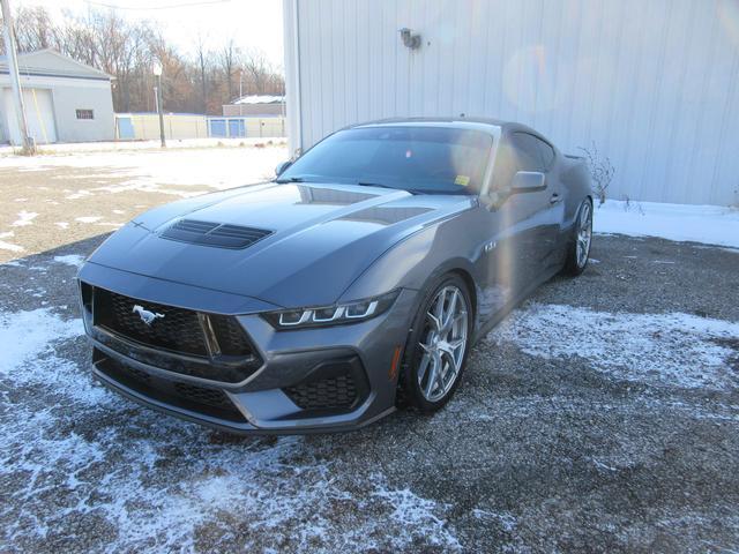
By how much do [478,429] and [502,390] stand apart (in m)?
0.44

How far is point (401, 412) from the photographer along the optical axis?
2695 mm

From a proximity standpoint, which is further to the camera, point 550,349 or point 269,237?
point 550,349

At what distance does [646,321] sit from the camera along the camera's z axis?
3.96 metres

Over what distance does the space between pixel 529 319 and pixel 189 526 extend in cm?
283

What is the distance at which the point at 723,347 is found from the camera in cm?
352

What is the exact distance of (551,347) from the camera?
350 cm

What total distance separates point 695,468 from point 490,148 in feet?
6.95

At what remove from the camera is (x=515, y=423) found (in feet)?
8.65

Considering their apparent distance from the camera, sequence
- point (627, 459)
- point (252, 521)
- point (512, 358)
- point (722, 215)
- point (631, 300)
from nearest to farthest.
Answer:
point (252, 521), point (627, 459), point (512, 358), point (631, 300), point (722, 215)

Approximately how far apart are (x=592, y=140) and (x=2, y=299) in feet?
27.0

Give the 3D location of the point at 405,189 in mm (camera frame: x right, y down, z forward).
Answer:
(222, -533, 3277)

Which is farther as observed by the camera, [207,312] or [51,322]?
[51,322]

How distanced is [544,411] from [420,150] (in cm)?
182

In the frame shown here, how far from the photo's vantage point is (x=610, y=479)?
2.23m

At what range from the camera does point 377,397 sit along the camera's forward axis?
2215 millimetres

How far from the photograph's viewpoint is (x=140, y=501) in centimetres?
208

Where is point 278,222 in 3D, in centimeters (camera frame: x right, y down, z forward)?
(-44, -27, 261)

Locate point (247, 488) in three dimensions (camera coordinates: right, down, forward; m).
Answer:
(-0.49, 0.85, 2.16)

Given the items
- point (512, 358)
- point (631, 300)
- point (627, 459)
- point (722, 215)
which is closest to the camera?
point (627, 459)

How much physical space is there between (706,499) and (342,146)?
3.03m

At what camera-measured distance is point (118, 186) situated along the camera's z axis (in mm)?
10703
